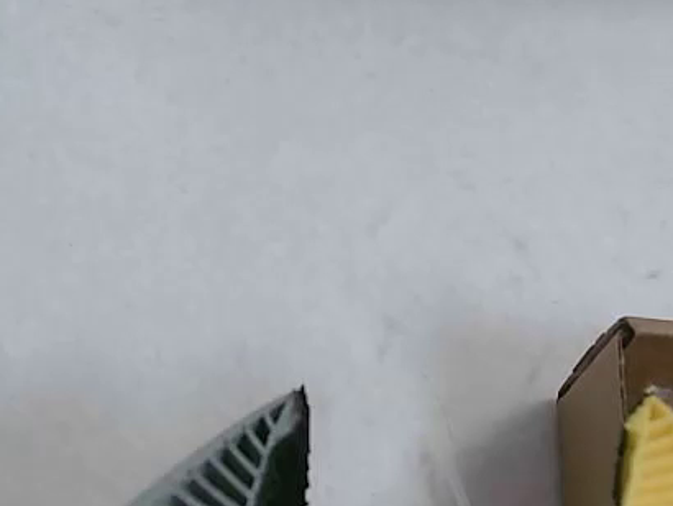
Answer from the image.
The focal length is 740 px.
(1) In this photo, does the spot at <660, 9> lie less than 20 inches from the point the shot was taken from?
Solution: Yes
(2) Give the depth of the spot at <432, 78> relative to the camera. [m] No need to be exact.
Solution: 0.24 meters
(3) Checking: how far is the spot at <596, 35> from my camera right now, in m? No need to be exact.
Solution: 0.26 meters
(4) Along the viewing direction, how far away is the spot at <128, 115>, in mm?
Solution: 221 millimeters
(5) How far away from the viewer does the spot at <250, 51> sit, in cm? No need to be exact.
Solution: 24 centimeters
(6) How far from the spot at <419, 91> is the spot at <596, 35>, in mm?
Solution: 72 millimeters
